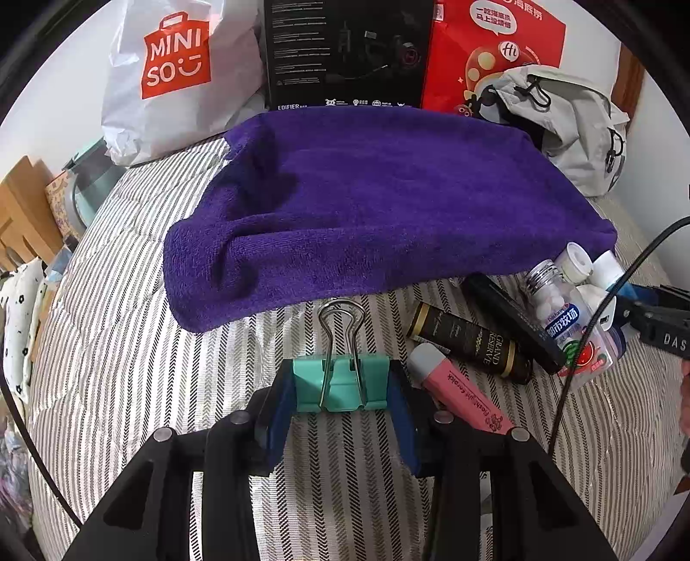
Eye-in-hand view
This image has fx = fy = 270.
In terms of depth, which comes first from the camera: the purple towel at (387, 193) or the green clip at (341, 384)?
the green clip

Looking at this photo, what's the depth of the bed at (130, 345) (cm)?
12.7 centimeters

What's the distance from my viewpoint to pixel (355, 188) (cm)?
19.3 centimeters

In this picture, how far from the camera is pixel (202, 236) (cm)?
11.4 centimeters

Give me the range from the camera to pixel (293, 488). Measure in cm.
9.4 centimeters

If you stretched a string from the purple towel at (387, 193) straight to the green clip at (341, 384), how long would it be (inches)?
5.8 inches

